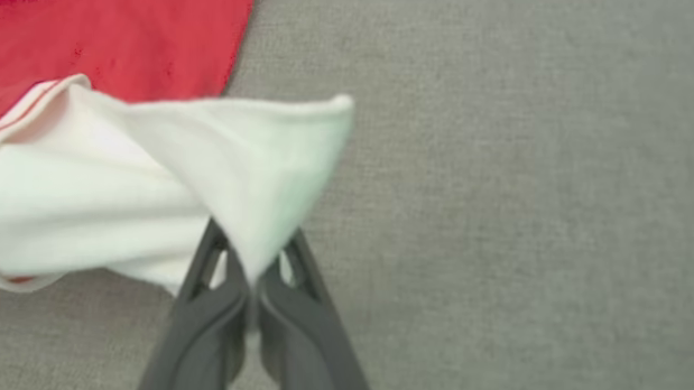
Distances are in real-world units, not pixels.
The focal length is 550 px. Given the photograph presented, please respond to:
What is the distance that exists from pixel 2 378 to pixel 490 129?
0.209 meters

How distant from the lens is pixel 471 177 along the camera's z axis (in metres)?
0.222

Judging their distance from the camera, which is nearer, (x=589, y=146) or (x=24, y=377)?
(x=24, y=377)

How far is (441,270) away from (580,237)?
0.163ft

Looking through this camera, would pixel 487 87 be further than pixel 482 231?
Yes

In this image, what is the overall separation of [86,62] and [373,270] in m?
0.186

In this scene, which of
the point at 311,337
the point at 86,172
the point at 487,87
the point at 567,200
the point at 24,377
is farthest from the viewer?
the point at 487,87

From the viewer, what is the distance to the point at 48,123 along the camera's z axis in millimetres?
120

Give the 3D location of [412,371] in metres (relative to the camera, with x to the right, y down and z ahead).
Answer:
(0.020, 0.055, 0.179)

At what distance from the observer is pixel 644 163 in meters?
0.226

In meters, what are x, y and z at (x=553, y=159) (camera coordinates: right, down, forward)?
(0.078, -0.014, 0.227)

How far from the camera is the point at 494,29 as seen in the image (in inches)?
10.90

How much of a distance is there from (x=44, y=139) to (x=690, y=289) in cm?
20.1

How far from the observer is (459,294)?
0.194m

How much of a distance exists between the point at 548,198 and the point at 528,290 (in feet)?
0.130

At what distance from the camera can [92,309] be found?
7.43 inches

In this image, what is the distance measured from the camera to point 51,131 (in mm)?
120

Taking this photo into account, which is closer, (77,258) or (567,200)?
(77,258)

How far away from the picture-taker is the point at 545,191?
21.8 cm

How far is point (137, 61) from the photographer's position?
0.846 ft

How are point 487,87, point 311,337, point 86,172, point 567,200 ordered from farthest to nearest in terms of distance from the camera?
point 487,87
point 567,200
point 86,172
point 311,337

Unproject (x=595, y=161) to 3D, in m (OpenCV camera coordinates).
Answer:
(0.093, -0.013, 0.226)

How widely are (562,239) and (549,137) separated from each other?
0.048 meters
